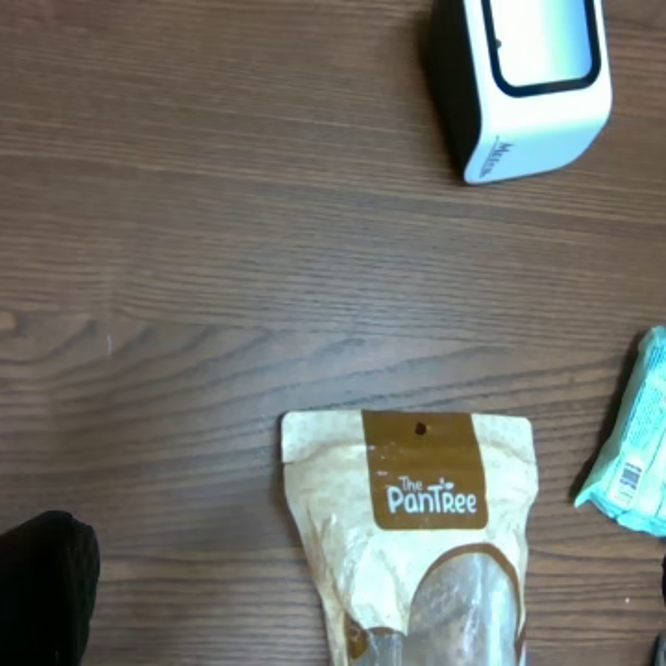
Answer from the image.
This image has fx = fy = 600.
[request] The white barcode scanner seen at x=515, y=52 lands on which side, right or left, if the image is flipped top-to-bottom?
[reply] right
[request] If a tape measure were stretched from the tan snack pouch seen at x=413, y=483 to the white barcode scanner seen at x=515, y=52, which way would it unroll in the image, right or left?
[reply] right
